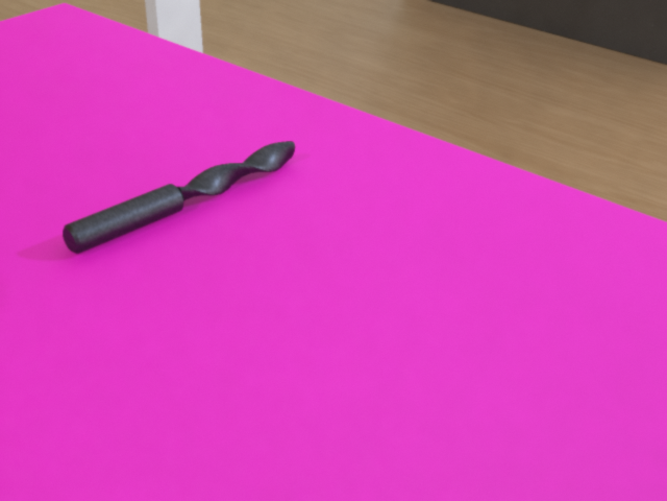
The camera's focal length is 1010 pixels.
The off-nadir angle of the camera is 58°.
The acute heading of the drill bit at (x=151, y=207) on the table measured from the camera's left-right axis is 43°.
